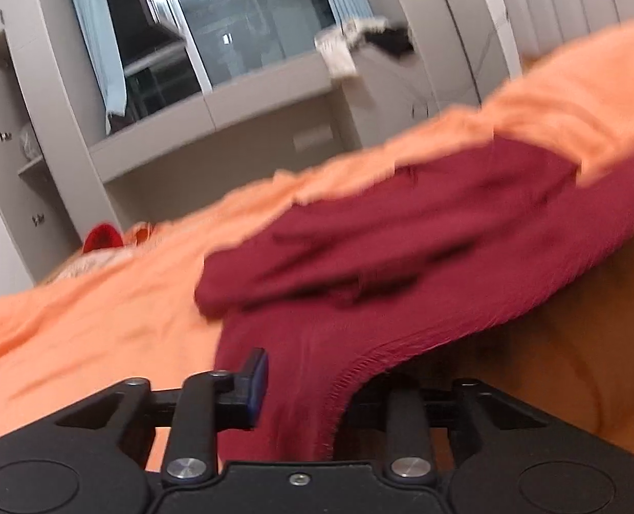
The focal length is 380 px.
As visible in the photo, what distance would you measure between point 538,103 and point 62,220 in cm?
256.7

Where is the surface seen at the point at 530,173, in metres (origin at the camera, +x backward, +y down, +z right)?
(-0.395, -0.100, 0.253)

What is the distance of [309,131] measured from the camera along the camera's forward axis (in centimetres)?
238.7

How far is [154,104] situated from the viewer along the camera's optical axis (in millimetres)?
2394

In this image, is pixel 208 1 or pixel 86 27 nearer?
pixel 86 27

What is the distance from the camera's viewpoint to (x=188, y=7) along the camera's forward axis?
2.253 m

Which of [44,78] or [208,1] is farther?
[208,1]

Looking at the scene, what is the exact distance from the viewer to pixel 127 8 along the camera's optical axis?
1.999 m

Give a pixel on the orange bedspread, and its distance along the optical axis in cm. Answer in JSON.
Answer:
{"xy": [65, 312], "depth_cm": 54.4}

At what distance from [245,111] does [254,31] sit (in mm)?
1086

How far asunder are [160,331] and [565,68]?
824 millimetres

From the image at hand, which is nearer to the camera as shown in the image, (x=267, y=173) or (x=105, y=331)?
(x=105, y=331)

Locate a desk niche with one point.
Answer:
(219, 139)

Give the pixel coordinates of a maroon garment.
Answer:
(398, 241)

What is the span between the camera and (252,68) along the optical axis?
8.184ft

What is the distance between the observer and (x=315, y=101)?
7.638 ft

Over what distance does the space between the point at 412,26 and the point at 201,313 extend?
1995 mm

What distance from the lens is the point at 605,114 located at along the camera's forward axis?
18.59 inches

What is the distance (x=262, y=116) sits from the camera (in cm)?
231.4

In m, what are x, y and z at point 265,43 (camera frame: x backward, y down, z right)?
(-2.455, -1.558, -0.359)
